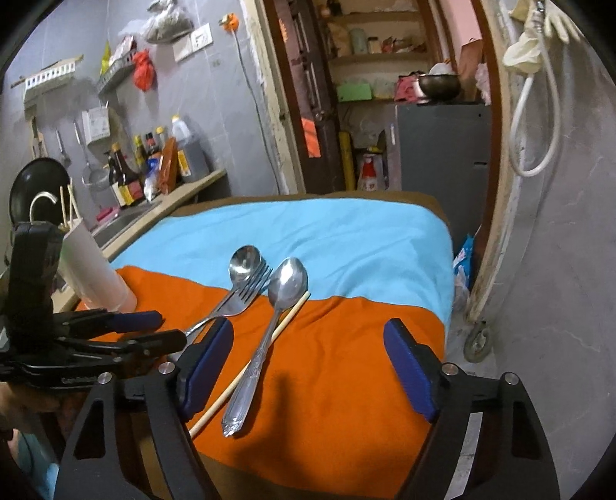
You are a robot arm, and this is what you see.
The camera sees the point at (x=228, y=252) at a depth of 0.28m.
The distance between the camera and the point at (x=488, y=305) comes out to 0.76m.
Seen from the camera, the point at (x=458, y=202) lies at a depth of 0.93m.
